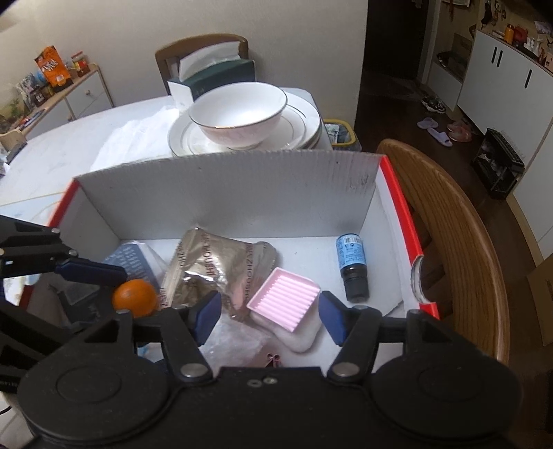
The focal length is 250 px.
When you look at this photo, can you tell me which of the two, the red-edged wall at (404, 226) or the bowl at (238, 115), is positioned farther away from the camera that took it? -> Of the red-edged wall at (404, 226) and the bowl at (238, 115), the one with the larger depth is the bowl.
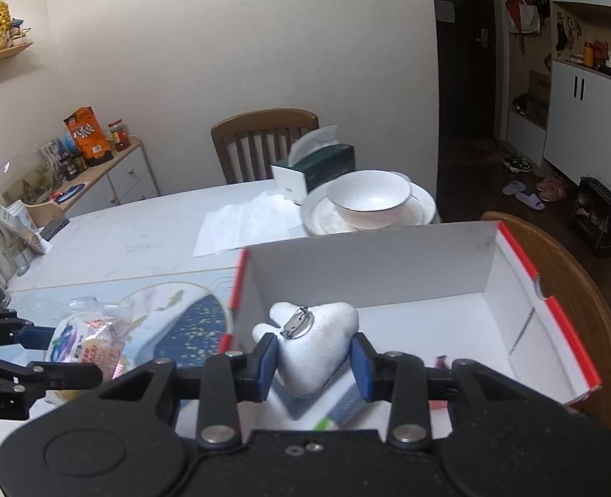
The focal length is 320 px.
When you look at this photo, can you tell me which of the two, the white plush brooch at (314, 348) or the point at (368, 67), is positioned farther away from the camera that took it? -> Of the white plush brooch at (314, 348) and the point at (368, 67), the one with the larger depth is the point at (368, 67).
